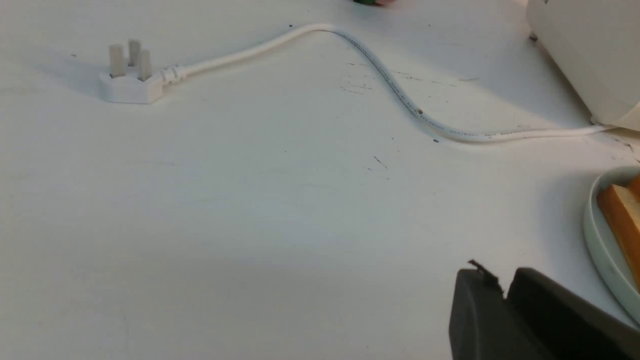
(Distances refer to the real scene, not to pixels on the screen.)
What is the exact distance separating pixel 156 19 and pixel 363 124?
0.200m

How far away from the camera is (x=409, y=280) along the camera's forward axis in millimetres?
253

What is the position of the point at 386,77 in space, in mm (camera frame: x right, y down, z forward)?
(59, -91, 404)

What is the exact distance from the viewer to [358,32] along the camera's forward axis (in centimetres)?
46.2

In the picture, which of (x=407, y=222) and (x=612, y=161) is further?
(x=612, y=161)

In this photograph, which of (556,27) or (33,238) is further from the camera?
(556,27)

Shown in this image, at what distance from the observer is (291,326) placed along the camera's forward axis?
0.217m

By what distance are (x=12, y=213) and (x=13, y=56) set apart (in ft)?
0.471

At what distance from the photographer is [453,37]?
509 mm

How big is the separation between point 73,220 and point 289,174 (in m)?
0.123

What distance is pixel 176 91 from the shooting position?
0.324 m

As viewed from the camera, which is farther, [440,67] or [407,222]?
[440,67]

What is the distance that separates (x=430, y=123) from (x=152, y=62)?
0.219 m

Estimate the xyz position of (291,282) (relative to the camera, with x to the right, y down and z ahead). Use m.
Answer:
(-0.015, 0.053, 0.235)

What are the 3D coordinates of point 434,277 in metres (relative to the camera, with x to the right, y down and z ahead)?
(0.065, 0.056, 0.259)

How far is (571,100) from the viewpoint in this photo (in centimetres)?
46.3

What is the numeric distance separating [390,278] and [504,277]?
7.4 cm

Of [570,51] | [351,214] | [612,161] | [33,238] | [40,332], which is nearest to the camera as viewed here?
[40,332]

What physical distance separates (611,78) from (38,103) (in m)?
0.449

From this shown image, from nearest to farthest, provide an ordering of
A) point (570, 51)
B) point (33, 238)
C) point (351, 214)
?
point (33, 238) → point (351, 214) → point (570, 51)

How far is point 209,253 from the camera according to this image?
0.236 meters

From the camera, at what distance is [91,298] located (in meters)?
0.205

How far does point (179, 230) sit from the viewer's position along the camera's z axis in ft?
0.793
